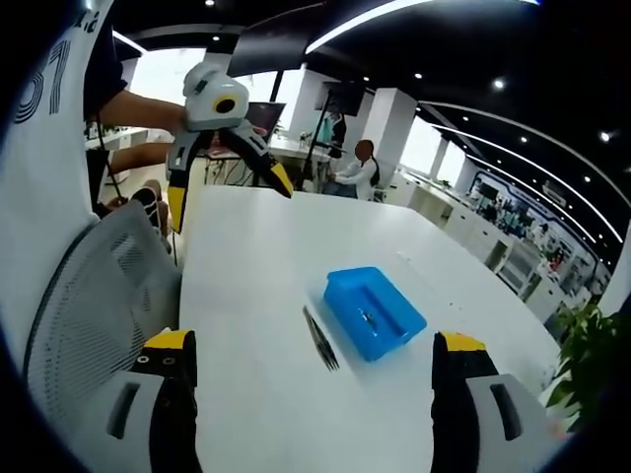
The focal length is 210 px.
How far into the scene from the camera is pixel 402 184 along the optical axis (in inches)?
127.07

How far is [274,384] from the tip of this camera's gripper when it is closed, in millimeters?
159

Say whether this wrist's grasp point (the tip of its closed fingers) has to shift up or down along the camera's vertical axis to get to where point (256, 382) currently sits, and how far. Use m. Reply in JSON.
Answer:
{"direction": "down", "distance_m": 0.115}

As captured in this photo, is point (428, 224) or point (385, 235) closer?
point (385, 235)

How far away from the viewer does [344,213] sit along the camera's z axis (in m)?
0.80

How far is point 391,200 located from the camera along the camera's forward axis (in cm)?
344.0

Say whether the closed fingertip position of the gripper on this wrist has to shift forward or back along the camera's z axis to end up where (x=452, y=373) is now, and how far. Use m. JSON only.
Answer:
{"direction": "back", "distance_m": 0.063}

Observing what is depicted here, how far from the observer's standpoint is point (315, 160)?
2.33m

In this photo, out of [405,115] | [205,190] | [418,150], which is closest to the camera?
[205,190]

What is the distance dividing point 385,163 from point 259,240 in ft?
8.16

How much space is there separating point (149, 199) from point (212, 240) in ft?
2.19

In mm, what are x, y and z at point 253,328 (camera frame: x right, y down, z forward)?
(-93, 130, 281)

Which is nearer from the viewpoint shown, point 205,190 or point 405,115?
point 205,190

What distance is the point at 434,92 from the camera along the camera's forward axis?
9.216ft

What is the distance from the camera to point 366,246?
0.61 meters

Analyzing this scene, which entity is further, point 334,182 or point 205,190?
point 334,182

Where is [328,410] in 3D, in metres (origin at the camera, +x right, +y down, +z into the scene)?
(0.015, 0.212, 0.198)

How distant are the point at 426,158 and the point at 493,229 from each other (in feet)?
12.94

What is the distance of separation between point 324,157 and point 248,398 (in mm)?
2499

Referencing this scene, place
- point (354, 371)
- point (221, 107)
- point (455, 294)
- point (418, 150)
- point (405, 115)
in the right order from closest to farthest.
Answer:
point (221, 107) → point (354, 371) → point (455, 294) → point (405, 115) → point (418, 150)

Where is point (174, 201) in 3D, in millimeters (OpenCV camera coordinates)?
(-162, -45, 194)

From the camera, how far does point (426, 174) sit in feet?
17.00

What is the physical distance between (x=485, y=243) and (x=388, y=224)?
199.3 centimetres

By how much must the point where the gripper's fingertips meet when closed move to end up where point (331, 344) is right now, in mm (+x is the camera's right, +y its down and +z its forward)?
(19, 97, 168)

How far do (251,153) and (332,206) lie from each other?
24.13 inches

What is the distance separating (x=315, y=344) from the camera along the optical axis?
28.8 cm

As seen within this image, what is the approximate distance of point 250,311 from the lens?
0.31 meters
